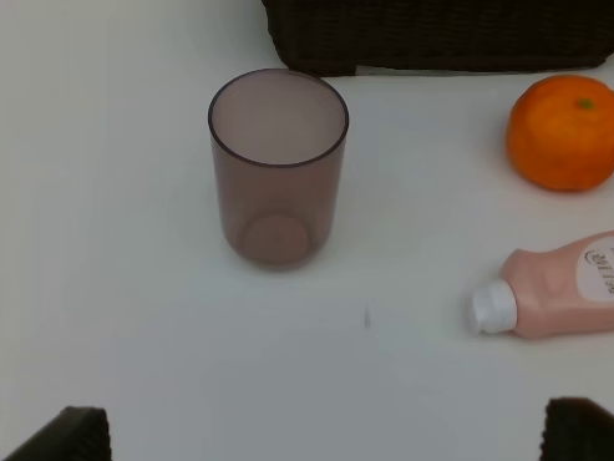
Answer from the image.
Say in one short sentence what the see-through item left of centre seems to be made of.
It seems to be made of tinted translucent plastic.
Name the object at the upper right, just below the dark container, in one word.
orange
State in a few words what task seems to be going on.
picking up tabletop items
The pink bottle at (592, 287) is how far from the camera? Round it.
0.40 metres
Tell me which of the spot at pixel (309, 436) and the spot at pixel (577, 30) sits nearer to the lens.
the spot at pixel (309, 436)
Along the camera's optical axis, how much farther is the spot at pixel (487, 38) than the cup at (277, 166)? Round it.
0.16 metres
i need the depth for the spot at pixel (414, 140)
Round it.
0.51 metres
